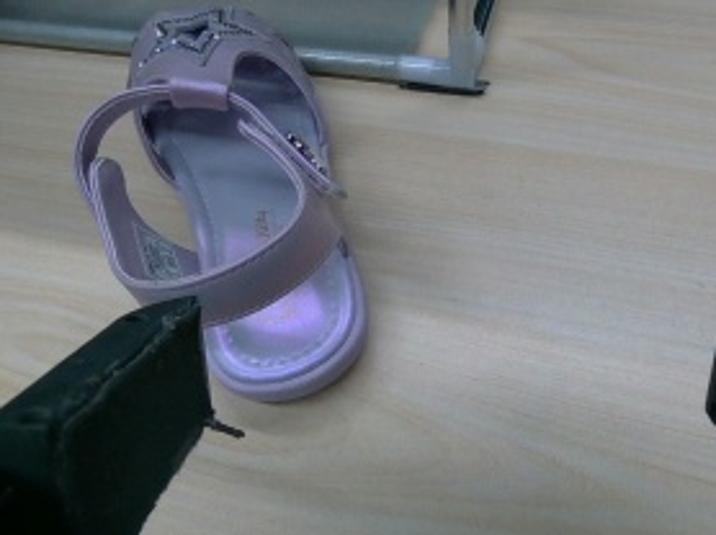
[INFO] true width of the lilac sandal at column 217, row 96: 0.06 m.
